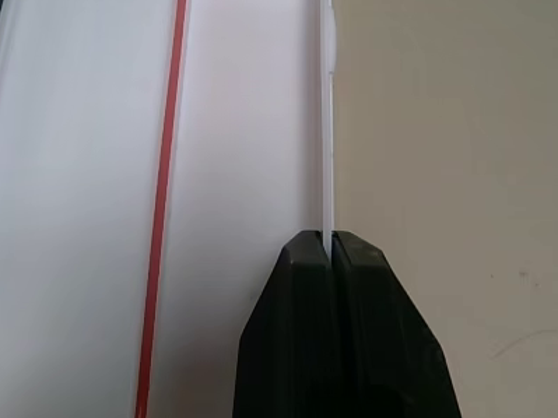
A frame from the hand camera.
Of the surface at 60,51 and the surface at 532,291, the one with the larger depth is the surface at 60,51.
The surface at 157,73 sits 5.5 inches from the camera.
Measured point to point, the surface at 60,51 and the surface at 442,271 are 4.3 inches apart.
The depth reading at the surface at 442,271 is 4.9 inches.
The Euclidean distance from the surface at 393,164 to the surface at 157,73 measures 2.5 inches.
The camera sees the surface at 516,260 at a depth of 4.9 inches.
